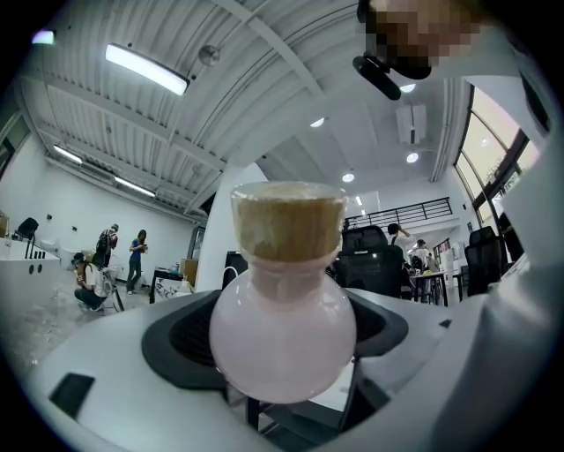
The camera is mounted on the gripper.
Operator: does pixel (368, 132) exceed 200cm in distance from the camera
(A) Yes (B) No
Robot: A
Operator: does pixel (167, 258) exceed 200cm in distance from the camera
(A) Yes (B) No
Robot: A
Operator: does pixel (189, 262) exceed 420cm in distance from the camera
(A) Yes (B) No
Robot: B
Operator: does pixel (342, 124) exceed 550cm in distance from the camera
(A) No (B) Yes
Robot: A
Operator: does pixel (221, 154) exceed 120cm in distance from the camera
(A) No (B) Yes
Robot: B
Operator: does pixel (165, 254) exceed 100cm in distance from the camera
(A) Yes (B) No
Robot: A
